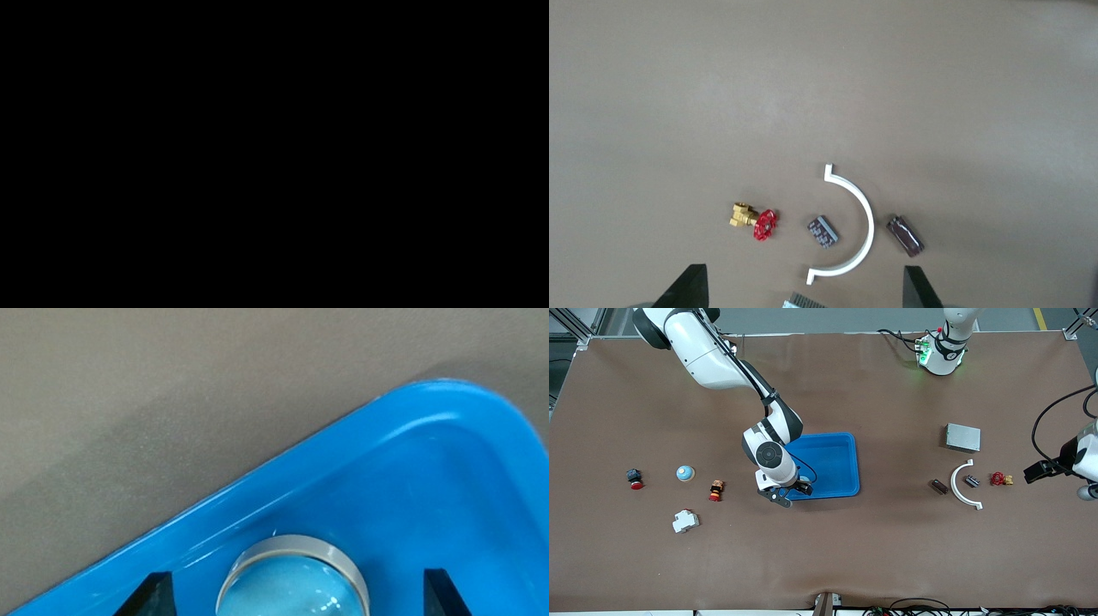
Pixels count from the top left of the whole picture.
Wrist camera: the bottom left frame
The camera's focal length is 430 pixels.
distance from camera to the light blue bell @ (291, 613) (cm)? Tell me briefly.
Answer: 15 cm, roughly.
